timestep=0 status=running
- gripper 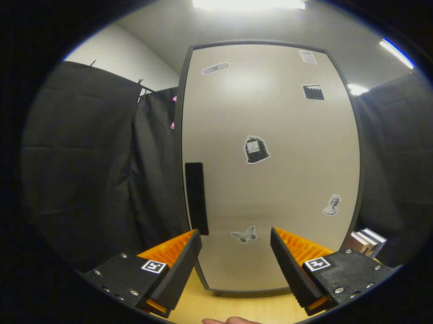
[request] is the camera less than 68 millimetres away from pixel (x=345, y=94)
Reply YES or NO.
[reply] NO
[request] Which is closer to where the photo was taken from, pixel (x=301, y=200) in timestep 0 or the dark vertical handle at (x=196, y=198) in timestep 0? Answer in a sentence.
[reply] The closer one is pixel (x=301, y=200) in timestep 0.
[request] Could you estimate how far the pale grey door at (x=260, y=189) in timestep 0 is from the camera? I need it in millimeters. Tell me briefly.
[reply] 220 millimetres, roughly.
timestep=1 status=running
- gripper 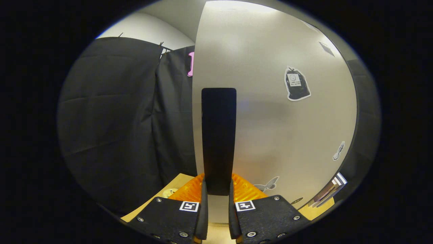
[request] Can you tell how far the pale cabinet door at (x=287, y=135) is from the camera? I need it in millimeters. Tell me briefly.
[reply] Maybe 118 millimetres.
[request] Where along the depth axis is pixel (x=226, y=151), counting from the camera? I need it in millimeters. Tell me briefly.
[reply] About 101 millimetres.
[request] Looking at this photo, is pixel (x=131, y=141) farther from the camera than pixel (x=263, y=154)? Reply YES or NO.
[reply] YES
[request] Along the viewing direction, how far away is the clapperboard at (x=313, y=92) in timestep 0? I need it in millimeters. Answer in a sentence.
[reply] It's roughly 190 millimetres from the lens.
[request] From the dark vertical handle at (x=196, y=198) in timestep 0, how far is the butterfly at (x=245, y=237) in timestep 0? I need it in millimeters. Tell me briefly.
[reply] Close to 120 millimetres.
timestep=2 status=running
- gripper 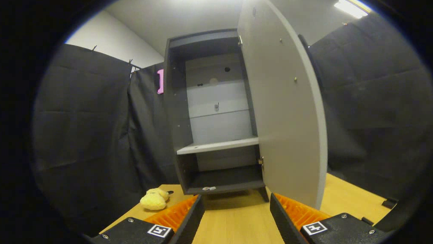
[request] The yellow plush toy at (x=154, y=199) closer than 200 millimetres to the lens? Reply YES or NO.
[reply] NO
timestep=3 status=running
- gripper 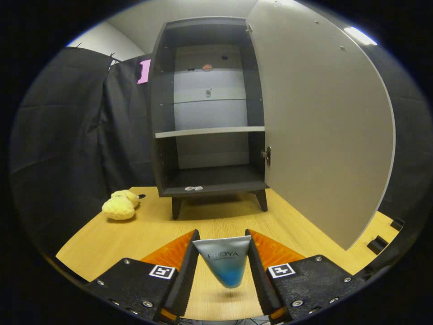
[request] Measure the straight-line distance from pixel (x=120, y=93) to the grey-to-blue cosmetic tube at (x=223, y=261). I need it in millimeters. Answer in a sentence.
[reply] I get 1073 millimetres.
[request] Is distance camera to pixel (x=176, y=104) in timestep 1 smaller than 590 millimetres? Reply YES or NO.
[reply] NO
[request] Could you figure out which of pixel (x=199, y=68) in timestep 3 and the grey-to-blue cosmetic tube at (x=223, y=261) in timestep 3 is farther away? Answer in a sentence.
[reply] The more distant is pixel (x=199, y=68) in timestep 3.
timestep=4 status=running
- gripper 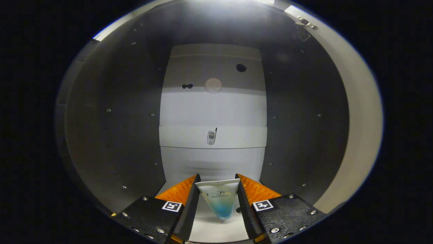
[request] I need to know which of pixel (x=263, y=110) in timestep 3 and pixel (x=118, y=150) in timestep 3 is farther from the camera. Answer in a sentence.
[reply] I'd go with pixel (x=118, y=150) in timestep 3.
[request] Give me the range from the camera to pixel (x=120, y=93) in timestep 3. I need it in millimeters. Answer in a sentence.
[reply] The depth is 686 millimetres.
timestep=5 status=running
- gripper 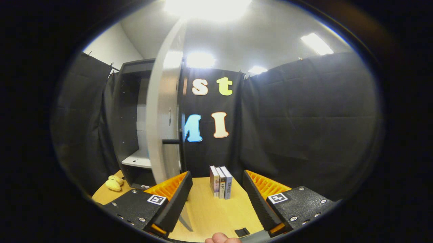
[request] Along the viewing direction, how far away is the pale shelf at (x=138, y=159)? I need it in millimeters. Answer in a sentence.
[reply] The camera is 460 millimetres from the pale shelf at (x=138, y=159).
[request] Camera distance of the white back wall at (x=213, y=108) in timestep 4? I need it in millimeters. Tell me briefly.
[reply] Around 270 millimetres.
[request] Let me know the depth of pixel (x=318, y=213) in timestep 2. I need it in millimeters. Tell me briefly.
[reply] Roughly 64 millimetres from the viewpoint.
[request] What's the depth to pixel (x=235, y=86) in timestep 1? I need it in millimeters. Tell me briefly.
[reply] Roughly 119 millimetres.
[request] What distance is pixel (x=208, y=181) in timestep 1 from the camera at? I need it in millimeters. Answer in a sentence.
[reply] It's 109 millimetres away.
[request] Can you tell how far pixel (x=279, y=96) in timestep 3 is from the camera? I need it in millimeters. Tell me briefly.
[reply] Approximately 340 millimetres.
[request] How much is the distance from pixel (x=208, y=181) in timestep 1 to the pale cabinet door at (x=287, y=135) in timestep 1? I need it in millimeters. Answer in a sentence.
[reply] My estimate is 117 millimetres.
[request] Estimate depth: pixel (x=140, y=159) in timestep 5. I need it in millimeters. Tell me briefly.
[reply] About 465 millimetres.
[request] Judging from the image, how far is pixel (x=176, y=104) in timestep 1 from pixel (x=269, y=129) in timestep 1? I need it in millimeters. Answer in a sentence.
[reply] My estimate is 879 millimetres.
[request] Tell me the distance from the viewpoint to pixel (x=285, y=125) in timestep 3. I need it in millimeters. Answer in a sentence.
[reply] The depth is 344 millimetres.
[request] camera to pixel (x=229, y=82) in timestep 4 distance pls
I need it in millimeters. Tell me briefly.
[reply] Roughly 270 millimetres.
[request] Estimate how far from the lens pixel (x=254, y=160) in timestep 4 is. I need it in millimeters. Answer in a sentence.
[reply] It's roughly 276 millimetres from the lens.
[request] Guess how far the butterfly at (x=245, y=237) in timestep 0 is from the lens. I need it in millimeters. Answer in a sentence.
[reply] I'd estimate 226 millimetres.
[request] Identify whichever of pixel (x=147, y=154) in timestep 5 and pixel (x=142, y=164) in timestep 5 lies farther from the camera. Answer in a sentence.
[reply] Pixel (x=147, y=154) in timestep 5 is further away.
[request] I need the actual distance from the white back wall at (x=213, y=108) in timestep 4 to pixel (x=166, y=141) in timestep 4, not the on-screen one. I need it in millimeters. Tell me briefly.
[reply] ~155 millimetres
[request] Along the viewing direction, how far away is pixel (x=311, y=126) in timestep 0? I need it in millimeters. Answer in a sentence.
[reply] Its depth is about 196 millimetres.
